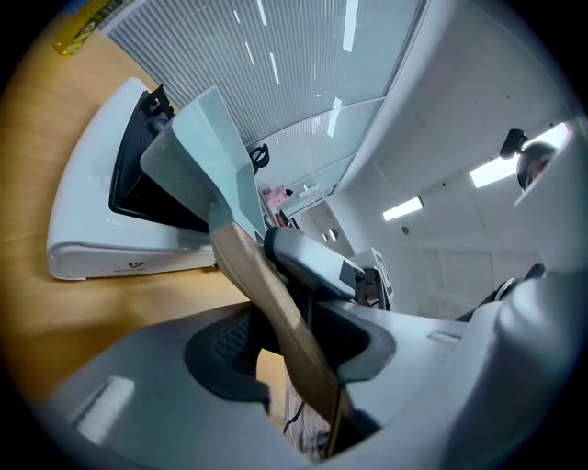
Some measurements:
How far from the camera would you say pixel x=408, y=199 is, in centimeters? 223 centimeters
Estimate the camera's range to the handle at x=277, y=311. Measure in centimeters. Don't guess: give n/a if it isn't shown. 8 centimeters
